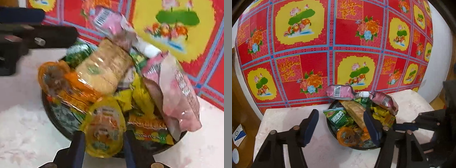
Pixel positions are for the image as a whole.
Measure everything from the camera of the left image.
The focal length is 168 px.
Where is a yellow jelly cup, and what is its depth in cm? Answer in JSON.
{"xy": [104, 129], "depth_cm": 12.1}
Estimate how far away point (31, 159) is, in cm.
13.4
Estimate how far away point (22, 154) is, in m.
0.136
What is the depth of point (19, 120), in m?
0.161
